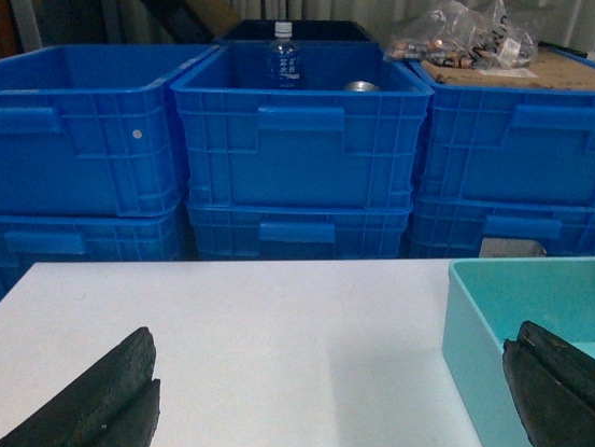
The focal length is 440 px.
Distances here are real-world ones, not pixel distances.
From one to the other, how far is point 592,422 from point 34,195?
616 mm

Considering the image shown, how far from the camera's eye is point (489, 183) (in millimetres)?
610

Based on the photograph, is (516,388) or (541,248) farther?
(541,248)

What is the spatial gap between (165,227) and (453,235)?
16.33 inches

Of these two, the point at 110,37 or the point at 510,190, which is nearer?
the point at 510,190

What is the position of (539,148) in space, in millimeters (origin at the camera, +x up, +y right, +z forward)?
(100, 322, 579)

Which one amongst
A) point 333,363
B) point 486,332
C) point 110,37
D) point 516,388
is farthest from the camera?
point 110,37

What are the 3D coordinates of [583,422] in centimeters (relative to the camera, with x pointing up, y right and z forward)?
(-3.7, 5.3, 7.9)

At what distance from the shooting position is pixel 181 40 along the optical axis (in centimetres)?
131.1

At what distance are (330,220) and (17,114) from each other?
39.3cm

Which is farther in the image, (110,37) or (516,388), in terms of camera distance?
(110,37)

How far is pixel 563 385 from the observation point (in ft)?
0.273

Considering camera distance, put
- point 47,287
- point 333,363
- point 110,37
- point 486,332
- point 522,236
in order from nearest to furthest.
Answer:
1. point 486,332
2. point 333,363
3. point 47,287
4. point 522,236
5. point 110,37

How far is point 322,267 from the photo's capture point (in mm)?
561

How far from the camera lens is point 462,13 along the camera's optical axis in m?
0.739

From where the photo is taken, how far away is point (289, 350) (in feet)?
1.438

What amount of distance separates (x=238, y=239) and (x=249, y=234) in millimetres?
19

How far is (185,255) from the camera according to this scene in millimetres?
641

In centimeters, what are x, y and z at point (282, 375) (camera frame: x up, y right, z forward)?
(-14.4, -1.4, 40.9)

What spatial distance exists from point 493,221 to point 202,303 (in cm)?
41.8

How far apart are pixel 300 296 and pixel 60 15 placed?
2.903ft

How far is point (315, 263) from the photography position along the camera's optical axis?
1.865 feet

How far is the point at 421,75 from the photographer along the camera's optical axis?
2.019 ft
